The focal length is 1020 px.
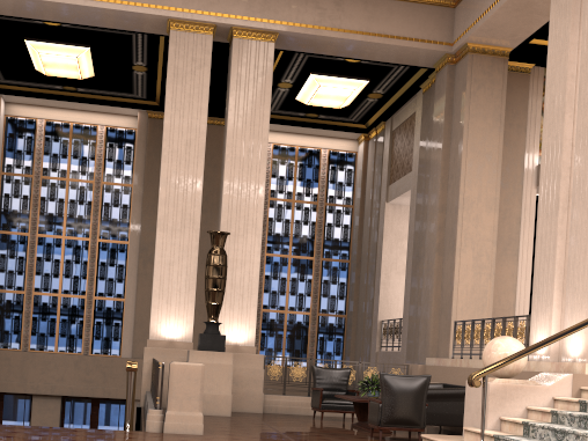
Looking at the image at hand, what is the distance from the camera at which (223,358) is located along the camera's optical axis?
1522 cm

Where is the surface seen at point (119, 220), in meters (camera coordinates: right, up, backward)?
(-4.05, -0.03, -24.15)

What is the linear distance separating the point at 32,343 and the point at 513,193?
11.8m

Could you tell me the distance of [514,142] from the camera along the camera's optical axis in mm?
18010

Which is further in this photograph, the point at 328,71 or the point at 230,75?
the point at 328,71

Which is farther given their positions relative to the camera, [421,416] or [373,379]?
[373,379]

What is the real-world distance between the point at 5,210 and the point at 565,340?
15.7 metres

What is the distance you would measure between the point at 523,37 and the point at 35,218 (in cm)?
1228

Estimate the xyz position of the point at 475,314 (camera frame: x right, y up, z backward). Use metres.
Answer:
(3.01, -1.55, -16.80)

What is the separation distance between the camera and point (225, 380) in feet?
49.8

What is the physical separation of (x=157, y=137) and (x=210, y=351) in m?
9.40

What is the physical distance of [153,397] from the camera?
13.2m

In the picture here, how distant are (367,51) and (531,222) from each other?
13.6ft

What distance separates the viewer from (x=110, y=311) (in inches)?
939

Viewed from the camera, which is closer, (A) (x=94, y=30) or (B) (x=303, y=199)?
(A) (x=94, y=30)

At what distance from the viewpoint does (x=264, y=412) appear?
54.6 feet

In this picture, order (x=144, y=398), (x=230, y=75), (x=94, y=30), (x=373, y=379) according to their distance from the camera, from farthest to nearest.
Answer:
1. (x=94, y=30)
2. (x=230, y=75)
3. (x=144, y=398)
4. (x=373, y=379)

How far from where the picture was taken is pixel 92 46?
19844 mm

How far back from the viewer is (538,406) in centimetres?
1082

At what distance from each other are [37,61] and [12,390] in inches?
279

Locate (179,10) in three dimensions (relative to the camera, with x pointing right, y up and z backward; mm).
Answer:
(-1841, 3366, -17219)

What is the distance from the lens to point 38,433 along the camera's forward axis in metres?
10.3

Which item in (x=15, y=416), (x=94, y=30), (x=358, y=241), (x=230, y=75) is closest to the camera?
(x=230, y=75)
